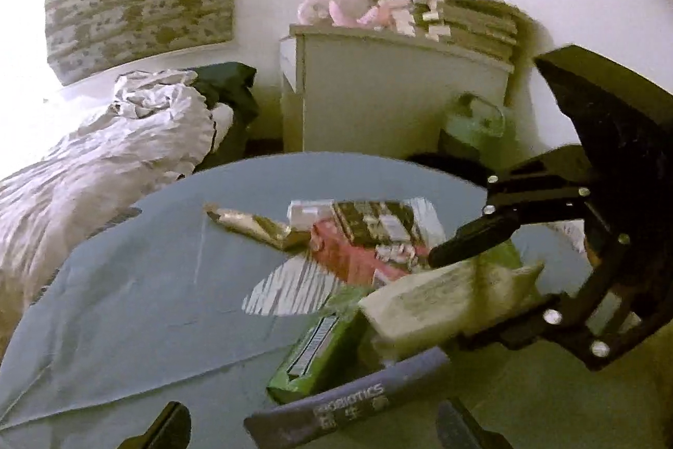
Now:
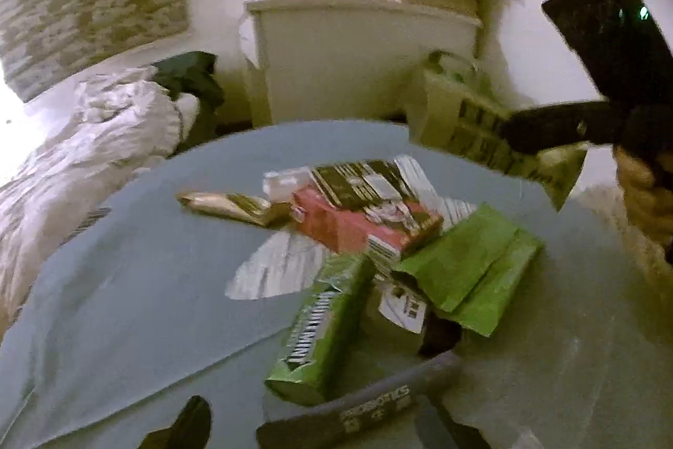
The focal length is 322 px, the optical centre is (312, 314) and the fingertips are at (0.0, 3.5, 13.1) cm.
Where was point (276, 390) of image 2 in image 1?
[274, 396]
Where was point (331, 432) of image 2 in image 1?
[310, 427]
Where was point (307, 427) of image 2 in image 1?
[288, 421]
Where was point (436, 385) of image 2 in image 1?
[412, 390]
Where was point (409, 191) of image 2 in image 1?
[418, 234]
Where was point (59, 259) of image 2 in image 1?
[86, 250]
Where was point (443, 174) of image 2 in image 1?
[454, 217]
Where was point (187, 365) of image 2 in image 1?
[198, 365]
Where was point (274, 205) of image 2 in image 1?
[295, 232]
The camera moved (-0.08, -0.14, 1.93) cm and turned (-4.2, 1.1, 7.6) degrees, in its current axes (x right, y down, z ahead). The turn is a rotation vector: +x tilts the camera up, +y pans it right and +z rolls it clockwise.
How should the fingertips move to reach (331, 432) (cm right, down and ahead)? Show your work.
Same point in image 1: (310, 427)
Lens distortion: too large to triangulate
Estimated depth ≈ 12.3 cm
Right of the camera ≈ 0.7 cm
Down from the camera ≈ 4.7 cm
From the fingertips = (right, down, depth) - fingertips = (0.7, 4.7, 12.3) - (0.0, 3.5, 13.1) = (0.7, 1.2, -0.8) cm
Between the fingers? yes
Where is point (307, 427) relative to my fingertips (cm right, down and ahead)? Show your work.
Same point in image 1: (288, 421)
Lens distortion: too large to triangulate
Estimated depth ≈ 12.2 cm
Right of the camera ≈ -0.2 cm
Down from the camera ≈ 4.5 cm
From the fingertips = (right, down, depth) - fingertips = (-0.2, 4.5, 12.2) - (0.0, 3.5, 13.1) = (-0.2, 1.0, -0.9) cm
Between the fingers? yes
